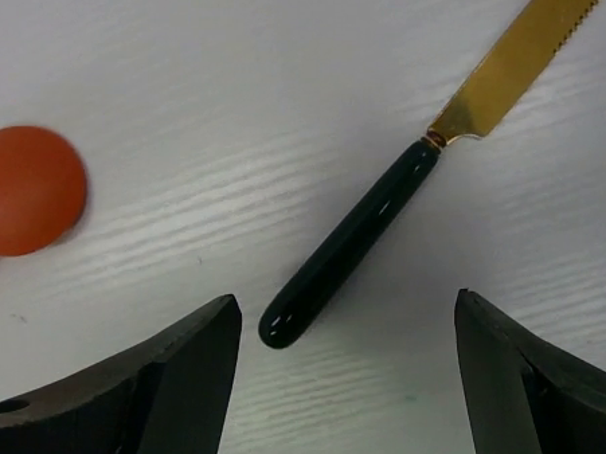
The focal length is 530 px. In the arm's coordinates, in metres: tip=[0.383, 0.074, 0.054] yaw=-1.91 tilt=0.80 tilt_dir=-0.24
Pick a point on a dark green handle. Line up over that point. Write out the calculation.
Dark green handle: pixel (350, 241)
Spot straight below the gripper: (358, 288)
Gap right in the image ≈ -0.002 m
Gap up in the image ≈ 0.016 m
Image right, in the arm's axes = (cos(yaw), sin(yaw)) = (cos(-1.91), sin(-1.91)) = (-0.333, -0.943)
Image up, in the arm's axes = (-sin(yaw), cos(yaw)) = (0.943, -0.333)
Move = gap right * image right + gap up * image up = -0.002 * (-0.333, -0.943) + 0.016 * (0.943, -0.333) = (0.016, -0.003) m
Target = tip + move = (0.383, 0.074) + (0.016, -0.003) = (0.399, 0.071) m
Length of the move = sqrt(0.016^2 + (-0.003)^2) = 0.016 m
Lined up already (within 0.02 m)? 0.016 < 0.02, so yes
